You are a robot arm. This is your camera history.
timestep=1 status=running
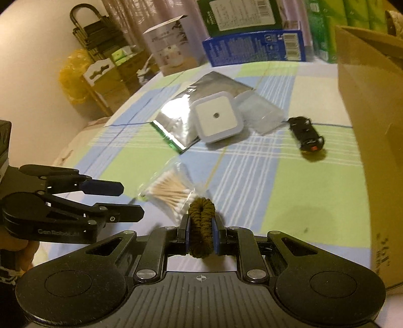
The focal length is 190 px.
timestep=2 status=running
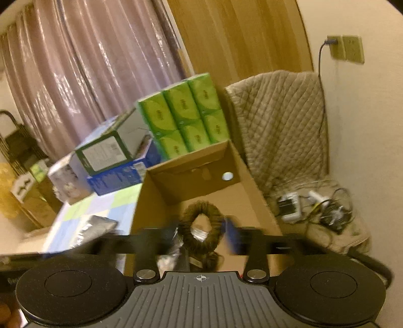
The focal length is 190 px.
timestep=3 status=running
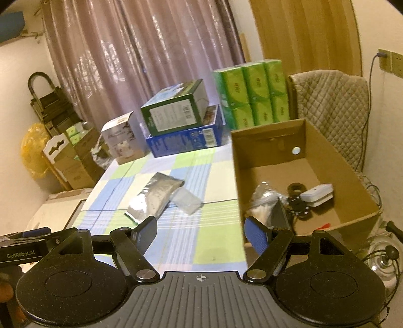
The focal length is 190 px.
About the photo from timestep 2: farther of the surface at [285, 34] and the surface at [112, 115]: the surface at [112, 115]
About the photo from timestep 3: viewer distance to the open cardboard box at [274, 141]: 47.8 centimeters
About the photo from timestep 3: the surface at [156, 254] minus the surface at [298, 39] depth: -13.9 centimeters
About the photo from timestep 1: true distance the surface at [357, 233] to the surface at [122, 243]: 18.6 centimeters
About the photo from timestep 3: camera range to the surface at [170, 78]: 147.8 centimeters
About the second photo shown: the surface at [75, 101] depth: 134.9 centimeters
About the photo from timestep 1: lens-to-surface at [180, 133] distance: 28.5 centimeters
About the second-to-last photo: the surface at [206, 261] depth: 31.0 centimeters
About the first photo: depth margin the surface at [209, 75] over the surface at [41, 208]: 21.4 centimeters
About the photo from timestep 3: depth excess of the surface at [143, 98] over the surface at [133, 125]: 85.3 centimeters
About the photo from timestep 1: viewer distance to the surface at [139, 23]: 130.1 centimeters
